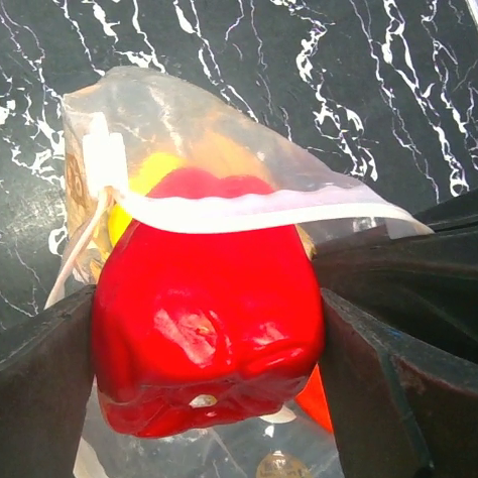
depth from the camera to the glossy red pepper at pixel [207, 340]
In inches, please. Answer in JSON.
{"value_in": 4}
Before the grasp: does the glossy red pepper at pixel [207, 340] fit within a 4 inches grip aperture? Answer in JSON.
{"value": true}
